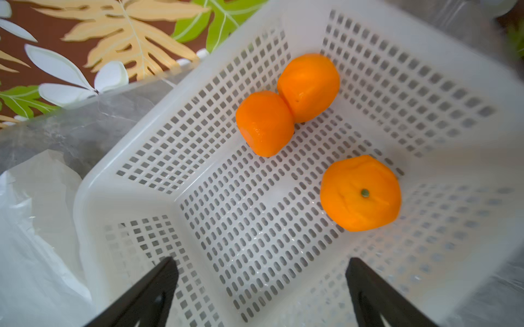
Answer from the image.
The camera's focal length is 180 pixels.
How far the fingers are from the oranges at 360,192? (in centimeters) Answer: Close to 12.9 cm.
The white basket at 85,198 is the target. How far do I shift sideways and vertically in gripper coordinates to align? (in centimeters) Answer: It's 18.5 cm left and 2.8 cm down.
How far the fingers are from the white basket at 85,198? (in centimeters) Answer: Close to 20.8 cm.
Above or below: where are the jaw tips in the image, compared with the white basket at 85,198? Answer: In the image, the jaw tips are below the white basket at 85,198.
